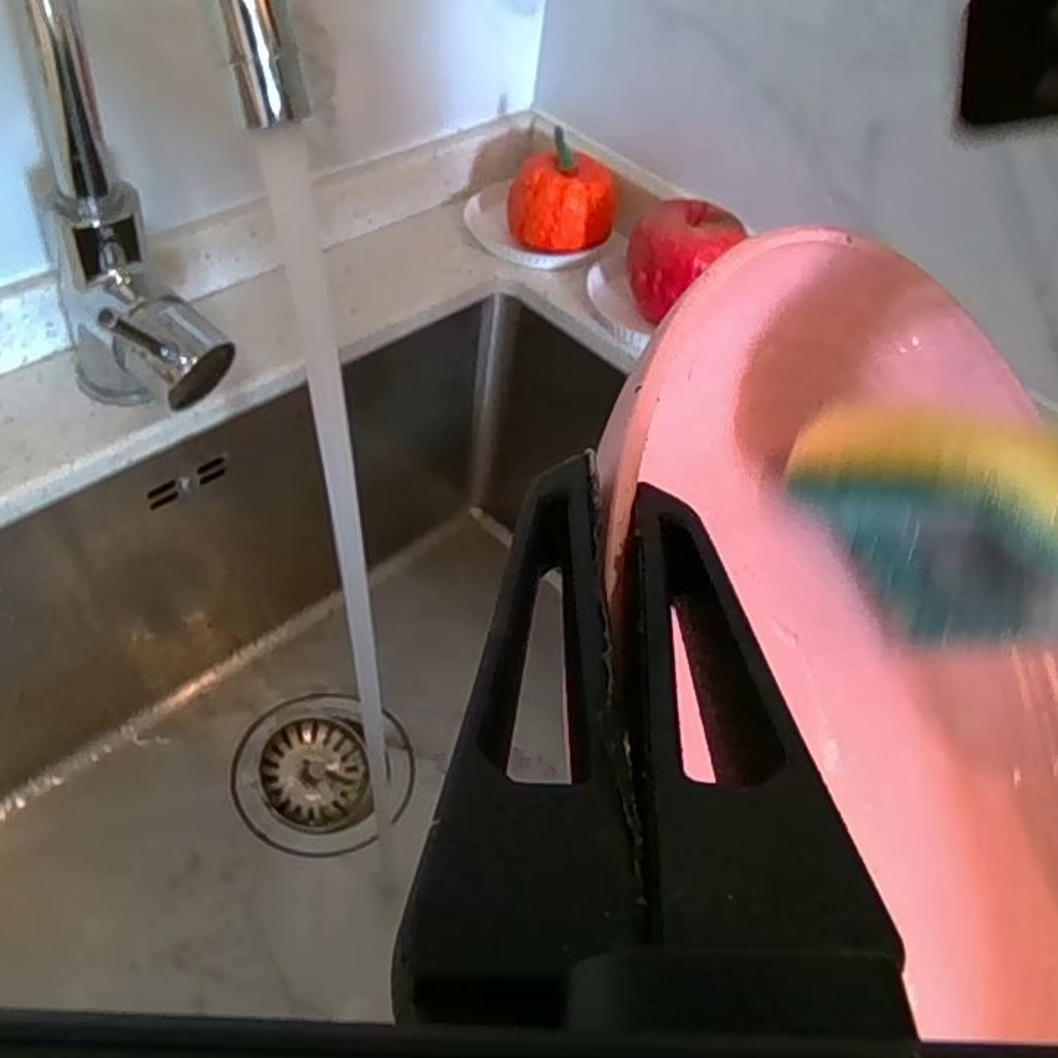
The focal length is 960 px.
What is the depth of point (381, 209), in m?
0.675
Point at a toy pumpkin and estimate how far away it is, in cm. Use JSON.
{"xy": [562, 200], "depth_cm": 64.5}
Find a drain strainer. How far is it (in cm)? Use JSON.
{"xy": [316, 773], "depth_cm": 66.8}
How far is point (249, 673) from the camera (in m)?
0.709
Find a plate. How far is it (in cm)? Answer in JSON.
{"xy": [964, 851], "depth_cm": 21.8}
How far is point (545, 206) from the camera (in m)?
0.648
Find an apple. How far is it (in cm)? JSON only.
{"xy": [675, 250], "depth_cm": 58.6}
